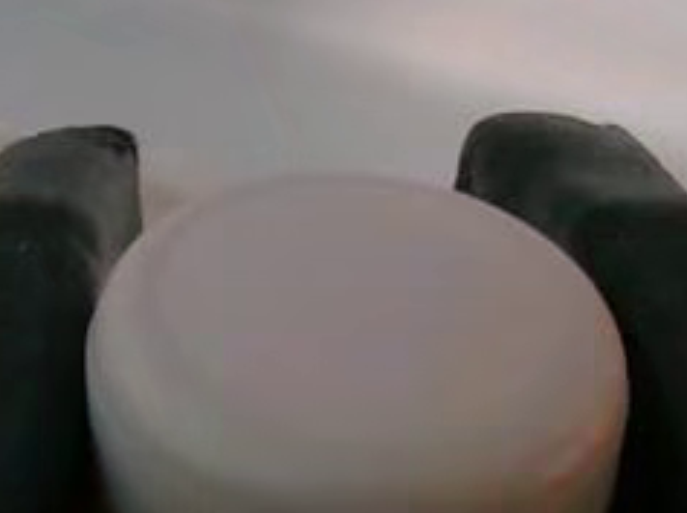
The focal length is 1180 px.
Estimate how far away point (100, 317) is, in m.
0.065
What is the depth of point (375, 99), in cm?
26.0
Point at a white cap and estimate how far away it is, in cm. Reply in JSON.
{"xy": [360, 392], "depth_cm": 5.9}
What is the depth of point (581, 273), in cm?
6.7
